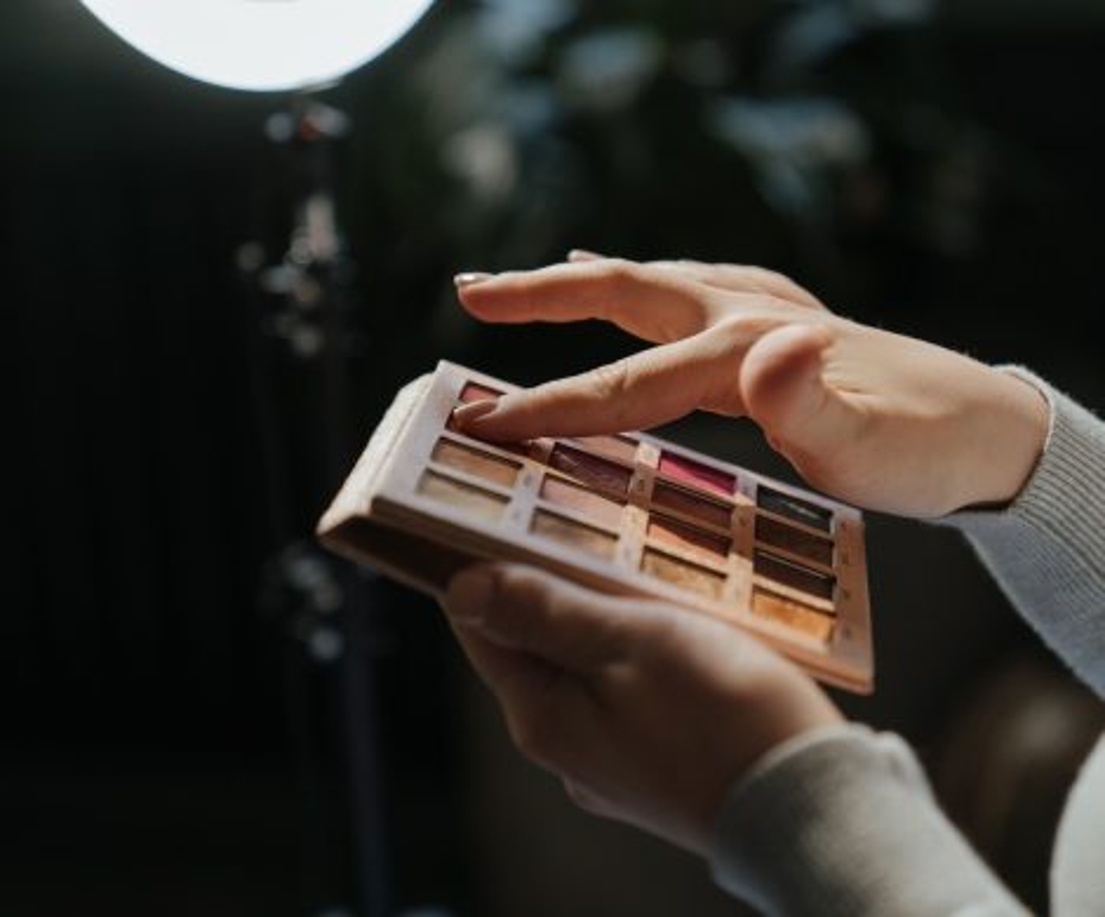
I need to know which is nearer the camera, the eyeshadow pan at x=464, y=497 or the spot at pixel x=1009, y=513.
eyeshadow pan at x=464, y=497

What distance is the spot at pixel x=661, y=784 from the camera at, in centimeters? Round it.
59

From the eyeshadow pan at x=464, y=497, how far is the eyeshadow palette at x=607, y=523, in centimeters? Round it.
5

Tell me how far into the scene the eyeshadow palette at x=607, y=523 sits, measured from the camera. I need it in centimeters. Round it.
66

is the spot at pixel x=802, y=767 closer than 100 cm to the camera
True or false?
true

